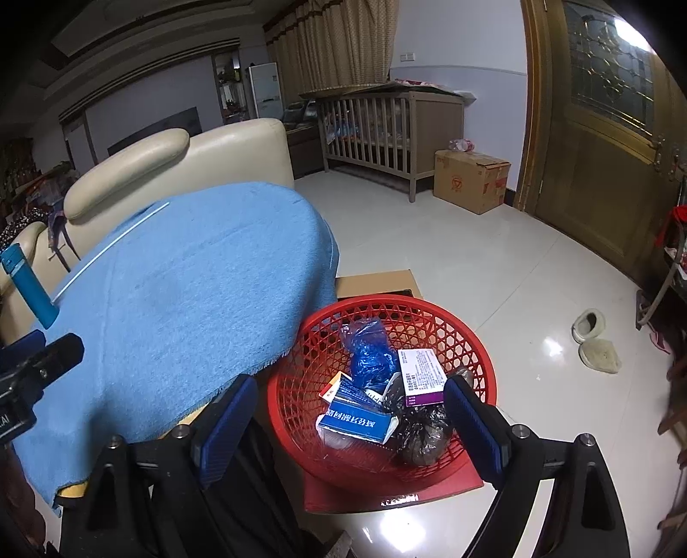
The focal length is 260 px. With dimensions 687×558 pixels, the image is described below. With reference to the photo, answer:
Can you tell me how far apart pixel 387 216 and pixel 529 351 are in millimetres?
1238

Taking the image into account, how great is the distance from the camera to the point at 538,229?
1524 mm

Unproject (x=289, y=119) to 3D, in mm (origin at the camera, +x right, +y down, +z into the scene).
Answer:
(-896, -2807, 3287)

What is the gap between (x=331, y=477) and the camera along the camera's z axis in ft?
0.627

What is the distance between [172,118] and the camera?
9.213 ft

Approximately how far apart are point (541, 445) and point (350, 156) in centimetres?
253.6

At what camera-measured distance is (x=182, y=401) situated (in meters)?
0.199

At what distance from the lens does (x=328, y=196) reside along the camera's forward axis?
208.0 centimetres

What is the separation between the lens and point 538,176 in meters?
1.455

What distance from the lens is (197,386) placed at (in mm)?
212

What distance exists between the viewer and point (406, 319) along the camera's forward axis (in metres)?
0.354

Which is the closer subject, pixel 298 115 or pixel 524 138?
pixel 524 138

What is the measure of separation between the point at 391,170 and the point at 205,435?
2122 mm

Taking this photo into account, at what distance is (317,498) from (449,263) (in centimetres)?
125.7

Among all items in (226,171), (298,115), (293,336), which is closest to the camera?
(293,336)

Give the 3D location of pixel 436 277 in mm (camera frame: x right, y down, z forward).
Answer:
(430, -122, 1232)

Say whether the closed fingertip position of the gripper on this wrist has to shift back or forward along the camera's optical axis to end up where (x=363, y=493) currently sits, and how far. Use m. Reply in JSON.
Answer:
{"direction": "forward", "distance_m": 0.051}

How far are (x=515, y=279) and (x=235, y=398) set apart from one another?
1419 mm

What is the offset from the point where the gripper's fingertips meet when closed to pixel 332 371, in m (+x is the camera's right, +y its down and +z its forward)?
(-0.022, 0.065, 0.248)

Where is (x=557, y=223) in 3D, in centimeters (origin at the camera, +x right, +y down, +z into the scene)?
(164.2, -61.9, 151.3)

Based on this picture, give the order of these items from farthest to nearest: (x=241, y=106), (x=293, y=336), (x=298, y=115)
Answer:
(x=241, y=106) → (x=298, y=115) → (x=293, y=336)

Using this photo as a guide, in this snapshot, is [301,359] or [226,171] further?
[226,171]

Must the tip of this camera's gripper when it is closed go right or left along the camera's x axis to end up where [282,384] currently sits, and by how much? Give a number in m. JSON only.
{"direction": "left", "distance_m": 0.073}

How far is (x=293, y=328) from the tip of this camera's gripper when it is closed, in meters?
0.155

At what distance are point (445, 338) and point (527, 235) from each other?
1666 mm

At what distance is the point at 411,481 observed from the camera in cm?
18.5
